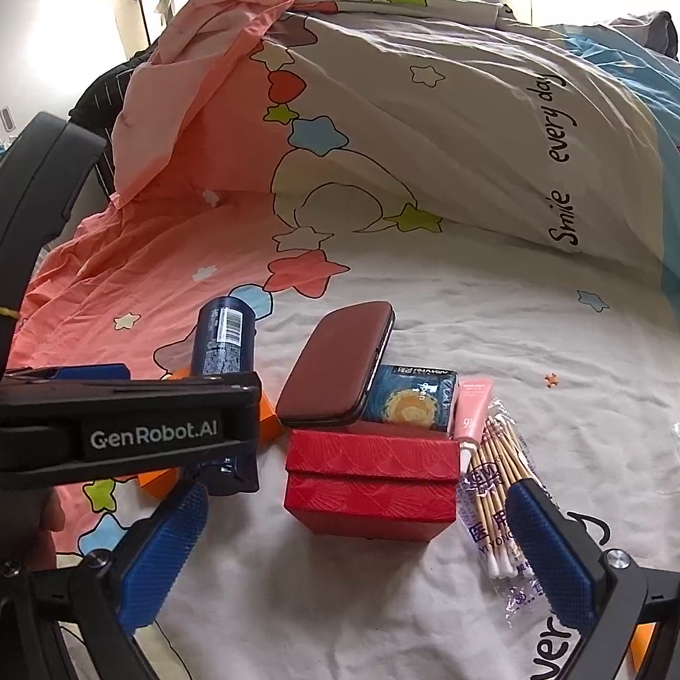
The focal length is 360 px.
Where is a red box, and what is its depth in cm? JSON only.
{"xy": [349, 485], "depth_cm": 13.5}
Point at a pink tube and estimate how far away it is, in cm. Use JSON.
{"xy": [475, 391], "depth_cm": 22.2}
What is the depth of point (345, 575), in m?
0.168
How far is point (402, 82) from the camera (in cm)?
26.6
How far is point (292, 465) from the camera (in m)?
0.138
